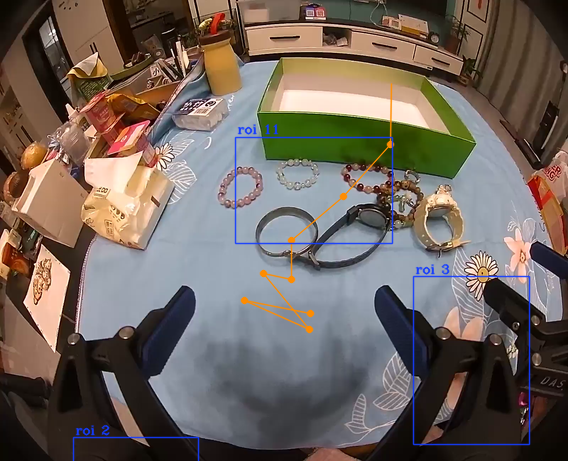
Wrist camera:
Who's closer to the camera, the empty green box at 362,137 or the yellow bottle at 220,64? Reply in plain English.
It looks like the empty green box is nearer.

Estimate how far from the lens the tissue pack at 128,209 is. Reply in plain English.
Its depth is about 19.3 centimetres.

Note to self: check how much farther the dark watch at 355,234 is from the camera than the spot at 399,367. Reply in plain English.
Estimated 6.9 centimetres.

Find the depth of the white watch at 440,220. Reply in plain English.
I'd say 21.4 centimetres.

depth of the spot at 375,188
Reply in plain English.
Roughly 23.5 centimetres from the viewpoint.

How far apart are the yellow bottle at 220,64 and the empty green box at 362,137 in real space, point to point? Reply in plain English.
~31.5 centimetres

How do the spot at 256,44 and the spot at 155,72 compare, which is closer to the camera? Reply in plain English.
It looks like the spot at 155,72 is nearer.

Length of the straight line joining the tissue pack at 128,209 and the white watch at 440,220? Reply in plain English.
The distance is about 35.8 centimetres.

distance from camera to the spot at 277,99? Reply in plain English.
The spot at 277,99 sits about 30.9 centimetres away.

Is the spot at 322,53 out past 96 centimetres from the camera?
yes

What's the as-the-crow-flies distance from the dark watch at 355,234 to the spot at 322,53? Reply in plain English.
Best guess: 187.5 centimetres.

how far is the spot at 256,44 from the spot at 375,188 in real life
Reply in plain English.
It's about 178.5 centimetres.

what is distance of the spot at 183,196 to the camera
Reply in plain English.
Around 25.2 centimetres.

